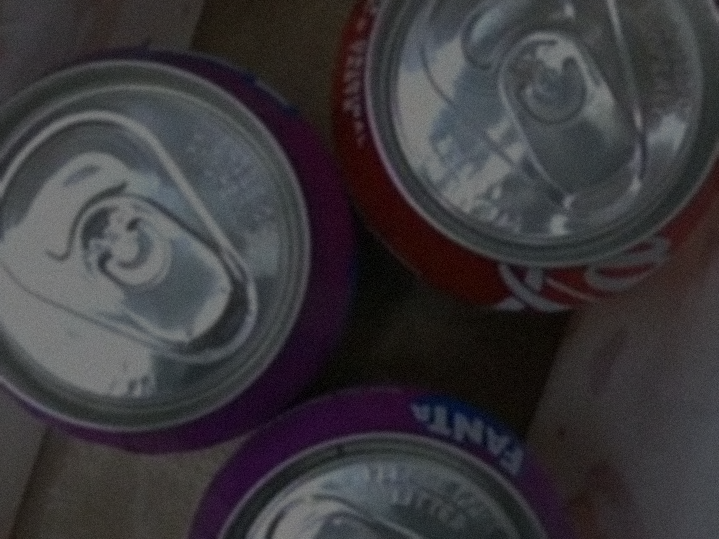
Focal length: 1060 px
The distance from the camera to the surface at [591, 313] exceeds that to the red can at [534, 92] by 79 millimetres.
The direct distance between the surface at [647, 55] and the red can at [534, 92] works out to 17 millimetres.
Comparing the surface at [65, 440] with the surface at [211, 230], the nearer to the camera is the surface at [211, 230].
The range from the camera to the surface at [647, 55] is 156 millimetres.
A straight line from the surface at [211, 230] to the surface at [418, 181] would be 31 millimetres long.
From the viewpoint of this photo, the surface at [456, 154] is 158 millimetres away.
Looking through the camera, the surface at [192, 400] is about 157 millimetres away.
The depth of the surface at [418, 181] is 158 millimetres.
